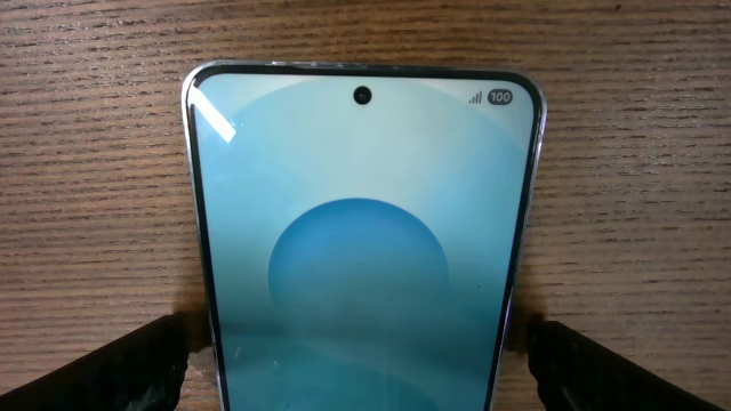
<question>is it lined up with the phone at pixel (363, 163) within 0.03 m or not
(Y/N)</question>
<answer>N</answer>
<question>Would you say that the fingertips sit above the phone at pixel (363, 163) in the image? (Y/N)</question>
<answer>N</answer>
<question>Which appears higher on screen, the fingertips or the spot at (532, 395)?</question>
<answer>the fingertips</answer>
